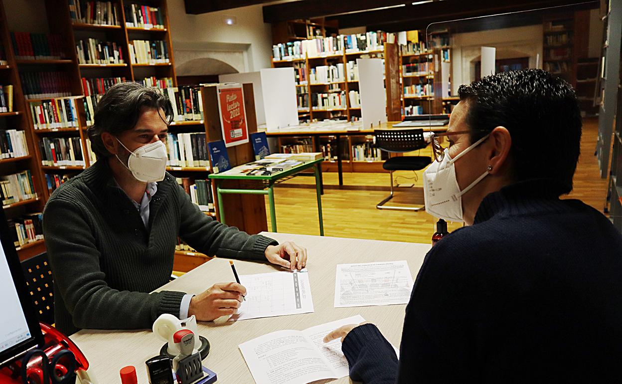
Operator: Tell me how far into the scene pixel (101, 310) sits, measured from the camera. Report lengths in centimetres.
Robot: Approximately 167.9 cm
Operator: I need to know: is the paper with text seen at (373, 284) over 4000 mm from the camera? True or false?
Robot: False
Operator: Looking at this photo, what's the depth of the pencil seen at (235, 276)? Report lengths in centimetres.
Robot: Approximately 176.6 cm
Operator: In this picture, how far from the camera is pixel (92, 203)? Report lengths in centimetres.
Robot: Approximately 185.5 cm
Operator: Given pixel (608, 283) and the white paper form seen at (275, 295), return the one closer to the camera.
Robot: Pixel (608, 283)
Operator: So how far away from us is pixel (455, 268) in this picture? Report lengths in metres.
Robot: Approximately 1.061 m
